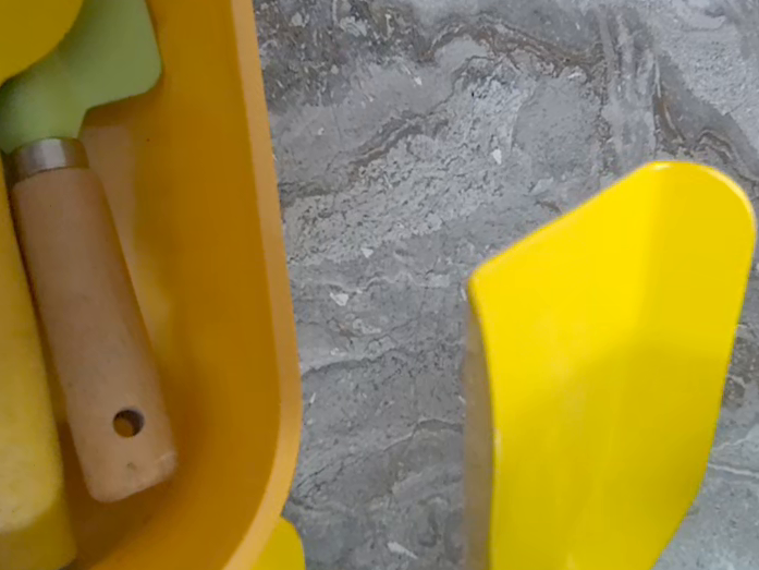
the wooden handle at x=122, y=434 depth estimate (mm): 182
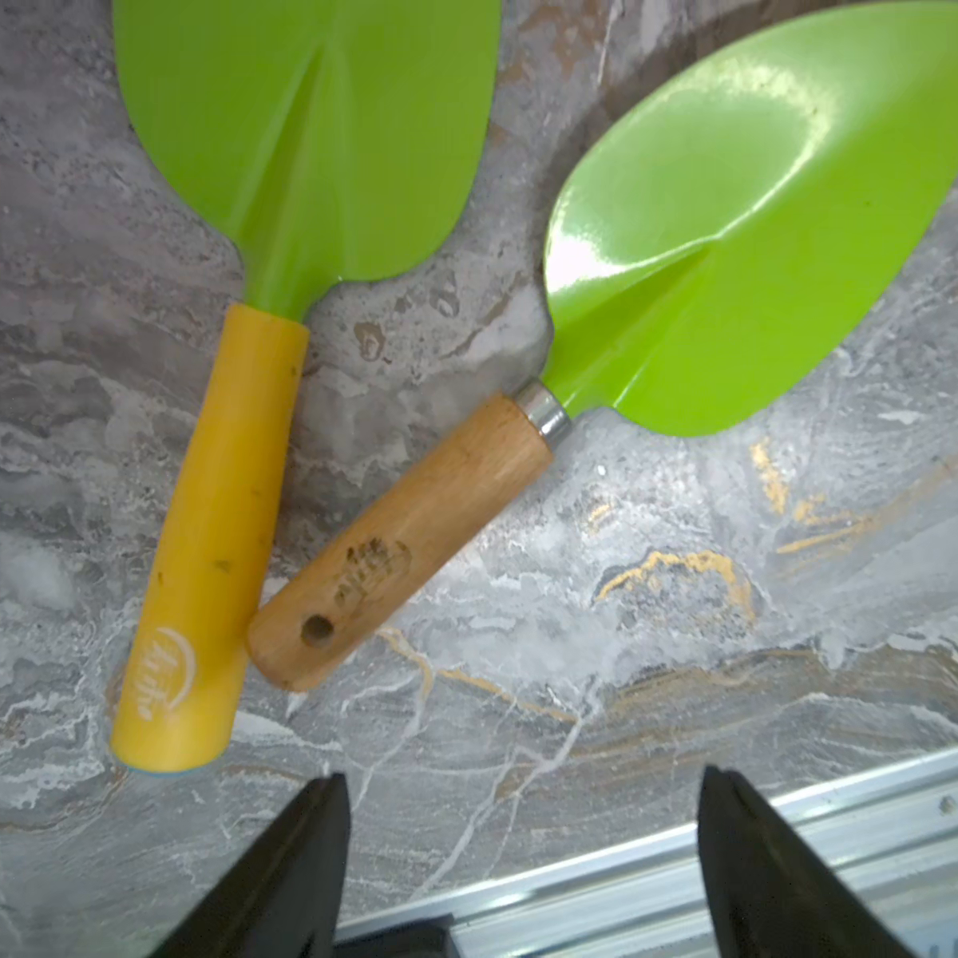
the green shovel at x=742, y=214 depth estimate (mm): 120
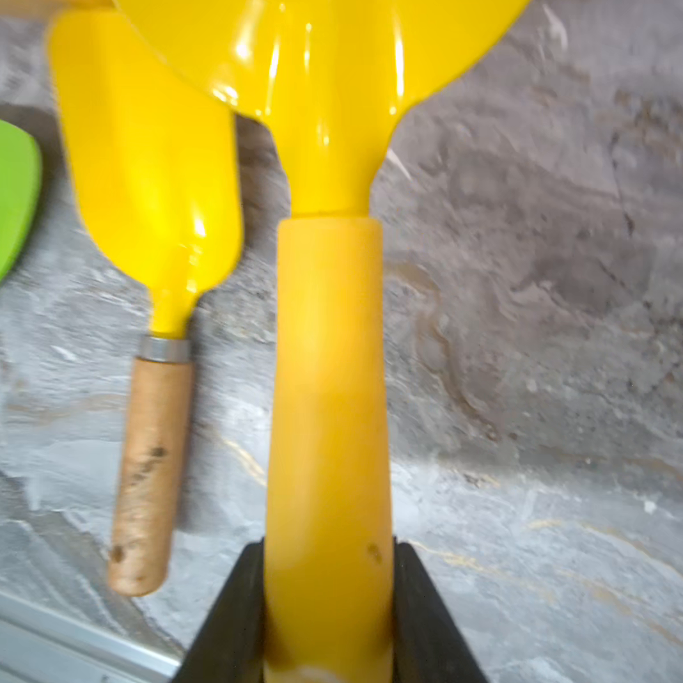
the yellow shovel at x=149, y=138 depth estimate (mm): 157
